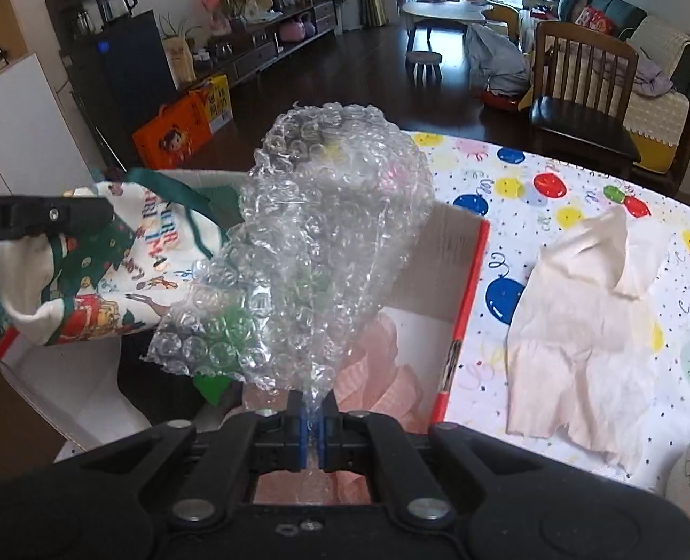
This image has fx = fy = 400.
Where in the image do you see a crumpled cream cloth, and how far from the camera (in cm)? x=583, y=323, 30cm
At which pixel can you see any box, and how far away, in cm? x=468, y=286, 21cm
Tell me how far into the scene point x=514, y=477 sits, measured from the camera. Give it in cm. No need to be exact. Its depth is about 7cm.
